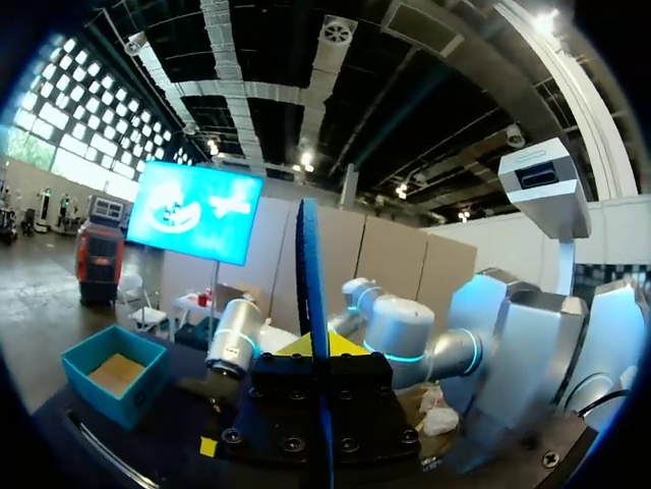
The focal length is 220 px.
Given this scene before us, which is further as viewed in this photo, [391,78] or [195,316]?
[391,78]

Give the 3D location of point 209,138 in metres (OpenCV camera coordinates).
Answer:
(-4.862, -4.708, 7.285)

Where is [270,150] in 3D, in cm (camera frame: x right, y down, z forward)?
(-219.3, -403.1, 792.4)

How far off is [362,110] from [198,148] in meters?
7.353

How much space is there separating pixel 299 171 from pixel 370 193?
312.9 cm

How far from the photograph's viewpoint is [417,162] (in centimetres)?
658.8

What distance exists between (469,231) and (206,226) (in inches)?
130.51

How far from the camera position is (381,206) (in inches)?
350.12

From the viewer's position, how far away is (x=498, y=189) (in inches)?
227.95

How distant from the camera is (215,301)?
1.685 meters

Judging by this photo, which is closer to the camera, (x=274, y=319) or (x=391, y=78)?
(x=274, y=319)

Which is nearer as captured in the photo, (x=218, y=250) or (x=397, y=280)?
(x=218, y=250)

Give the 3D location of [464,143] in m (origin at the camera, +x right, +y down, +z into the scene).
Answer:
(4.169, -3.152, 4.817)

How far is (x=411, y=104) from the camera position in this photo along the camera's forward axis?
3983 millimetres

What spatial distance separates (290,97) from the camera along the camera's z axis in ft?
15.751

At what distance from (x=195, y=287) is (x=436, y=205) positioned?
28.566ft

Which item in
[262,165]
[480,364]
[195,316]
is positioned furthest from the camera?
[262,165]

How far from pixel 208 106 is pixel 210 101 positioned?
355 mm

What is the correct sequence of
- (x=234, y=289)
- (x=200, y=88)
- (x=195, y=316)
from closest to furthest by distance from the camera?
(x=234, y=289) < (x=195, y=316) < (x=200, y=88)

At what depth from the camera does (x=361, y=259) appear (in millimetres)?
2224

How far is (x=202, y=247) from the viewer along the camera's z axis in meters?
1.380

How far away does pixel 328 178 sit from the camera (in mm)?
8825

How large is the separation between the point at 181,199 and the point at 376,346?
158.5 cm
